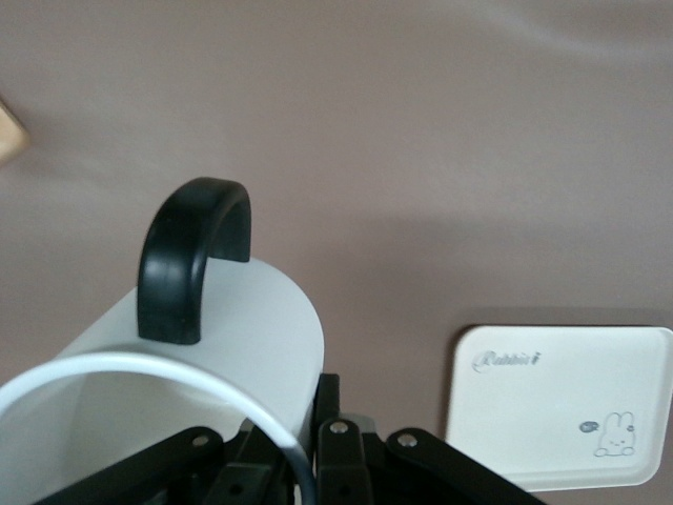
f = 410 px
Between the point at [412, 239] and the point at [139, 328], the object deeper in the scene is the point at [412, 239].
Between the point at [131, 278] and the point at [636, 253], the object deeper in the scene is the point at [636, 253].
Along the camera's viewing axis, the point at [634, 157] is 487 millimeters out.
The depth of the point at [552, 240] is 488 millimeters.
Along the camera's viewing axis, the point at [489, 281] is 483 millimeters out.
